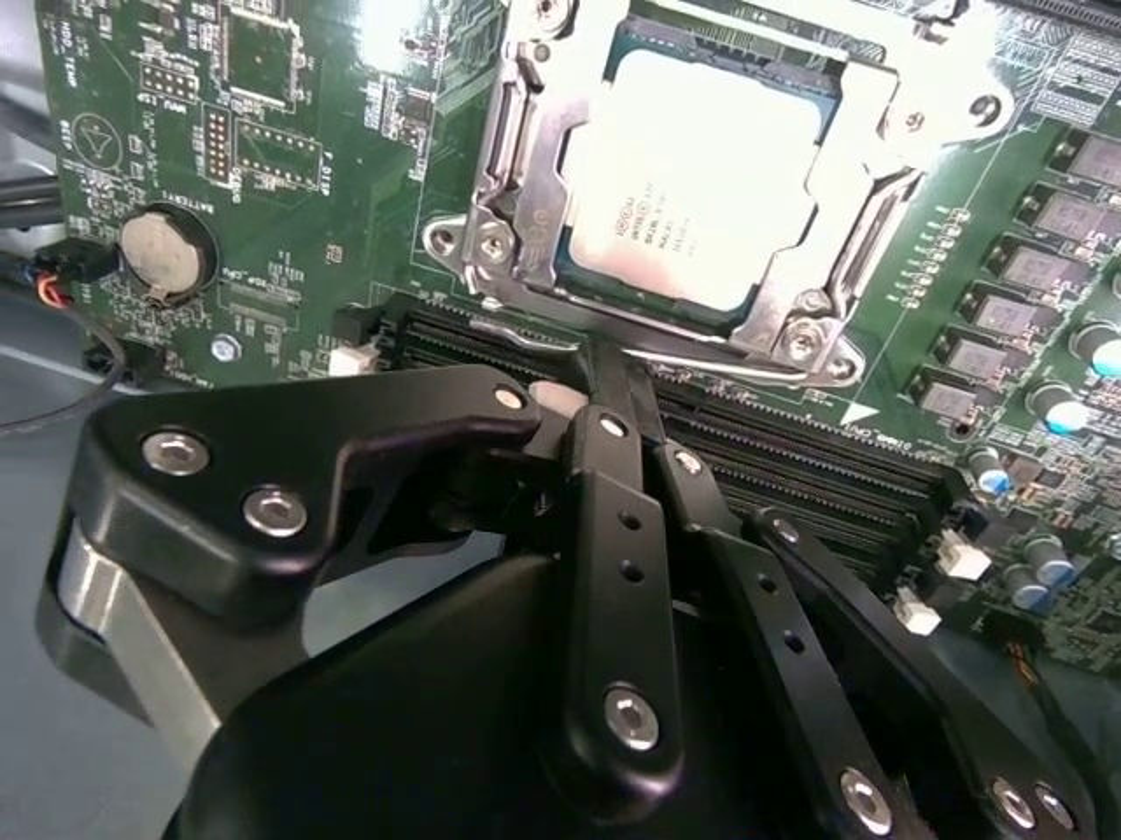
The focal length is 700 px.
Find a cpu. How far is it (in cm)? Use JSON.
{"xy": [692, 184], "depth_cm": 13.6}
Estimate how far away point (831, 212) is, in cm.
13.5
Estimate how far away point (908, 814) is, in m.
0.067
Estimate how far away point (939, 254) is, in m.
0.142
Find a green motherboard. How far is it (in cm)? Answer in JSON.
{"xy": [317, 105], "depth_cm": 14.9}
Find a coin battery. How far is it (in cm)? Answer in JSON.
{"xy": [163, 254], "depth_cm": 16.7}
